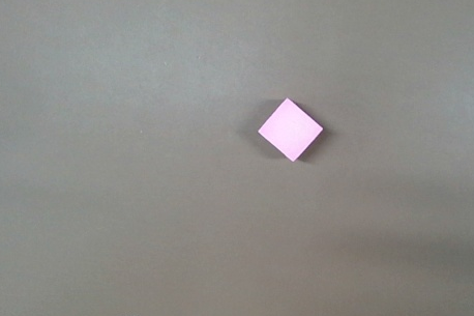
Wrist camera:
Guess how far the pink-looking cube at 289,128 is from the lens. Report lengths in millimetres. About 533 millimetres
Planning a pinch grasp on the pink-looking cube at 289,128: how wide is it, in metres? About 0.063 metres
